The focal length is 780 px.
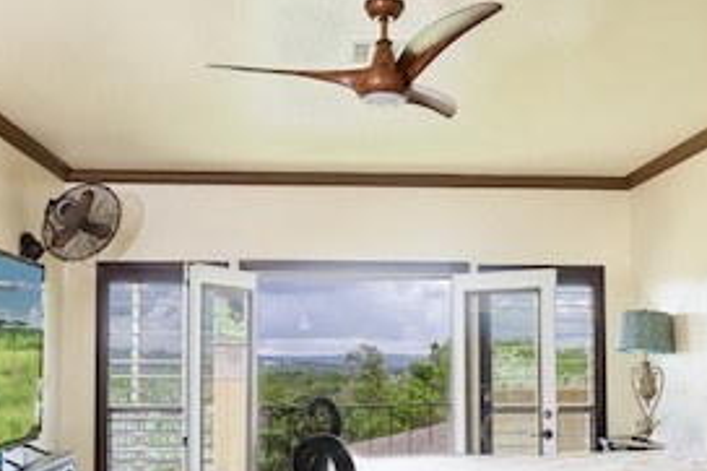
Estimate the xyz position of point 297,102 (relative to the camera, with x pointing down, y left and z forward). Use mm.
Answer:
(-625, 272, 3874)

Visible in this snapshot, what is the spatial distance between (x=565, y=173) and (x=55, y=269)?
11.4ft

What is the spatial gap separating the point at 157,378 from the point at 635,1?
3753 millimetres

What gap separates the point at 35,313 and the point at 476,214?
305 centimetres

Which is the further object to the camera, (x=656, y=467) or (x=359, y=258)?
(x=359, y=258)

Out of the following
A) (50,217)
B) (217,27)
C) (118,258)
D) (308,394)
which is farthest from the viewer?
(308,394)

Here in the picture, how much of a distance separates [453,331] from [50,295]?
8.77 feet

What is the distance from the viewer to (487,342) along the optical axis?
5258mm

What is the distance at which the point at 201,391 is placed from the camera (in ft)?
15.1

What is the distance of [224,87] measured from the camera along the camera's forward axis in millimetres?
3667

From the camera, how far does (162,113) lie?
4.05 m

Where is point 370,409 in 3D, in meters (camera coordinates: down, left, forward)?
(1.89, -0.18, 8.15)

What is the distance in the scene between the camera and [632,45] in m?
3.24

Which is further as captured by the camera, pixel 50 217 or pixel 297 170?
pixel 297 170

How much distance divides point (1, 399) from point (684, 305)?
379 cm

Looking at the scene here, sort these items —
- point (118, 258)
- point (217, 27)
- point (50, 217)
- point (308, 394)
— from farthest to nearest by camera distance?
point (308, 394)
point (118, 258)
point (50, 217)
point (217, 27)

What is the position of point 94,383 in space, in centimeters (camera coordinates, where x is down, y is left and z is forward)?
(100, 172, 509)

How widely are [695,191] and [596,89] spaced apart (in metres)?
1.29

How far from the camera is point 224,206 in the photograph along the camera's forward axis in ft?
17.5

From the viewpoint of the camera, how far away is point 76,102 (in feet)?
12.9

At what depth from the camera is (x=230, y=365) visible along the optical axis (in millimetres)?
4940

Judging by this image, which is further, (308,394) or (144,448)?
(308,394)

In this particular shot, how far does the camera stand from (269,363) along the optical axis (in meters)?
8.36
